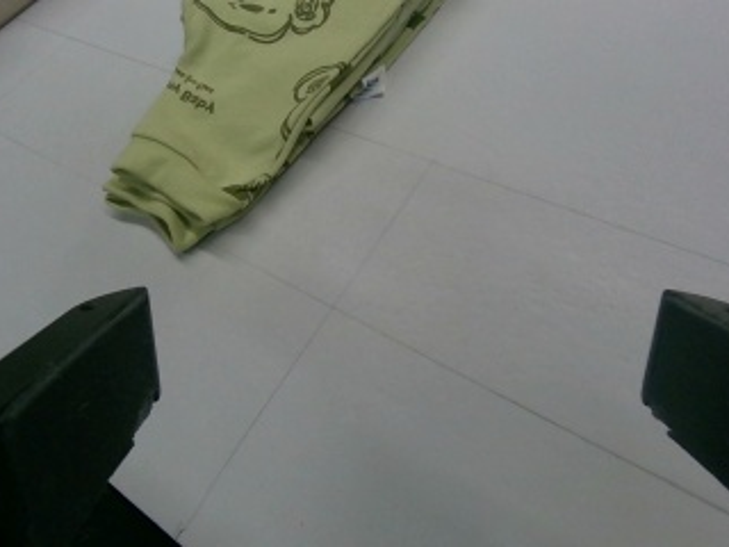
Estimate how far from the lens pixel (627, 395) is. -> about 186 millimeters
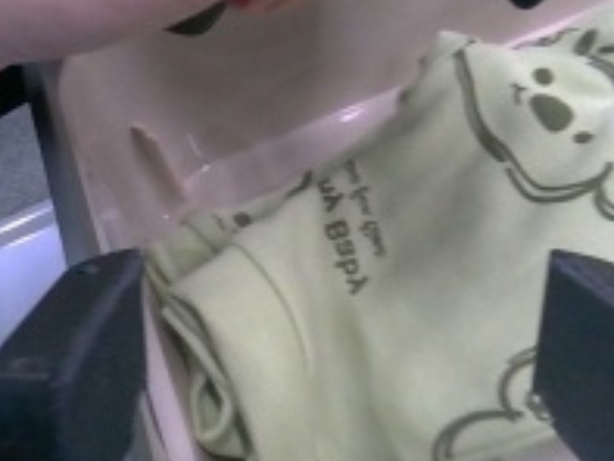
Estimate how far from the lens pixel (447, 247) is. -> about 187 millimeters
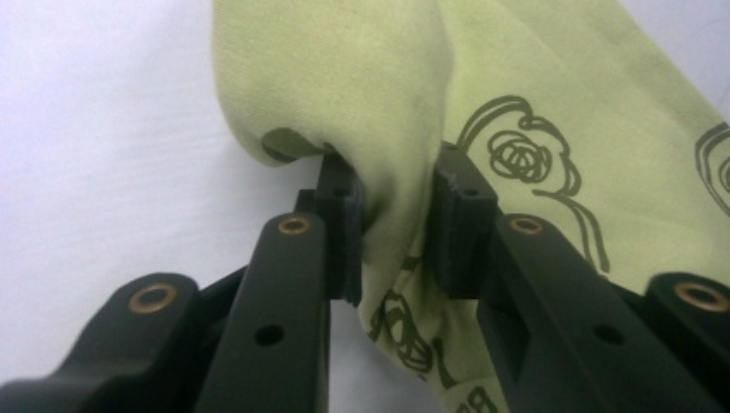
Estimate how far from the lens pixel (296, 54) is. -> about 87 millimeters
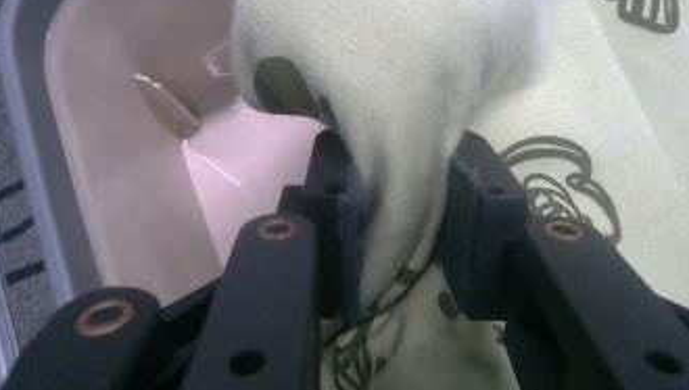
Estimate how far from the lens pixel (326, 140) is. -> about 107 millimeters
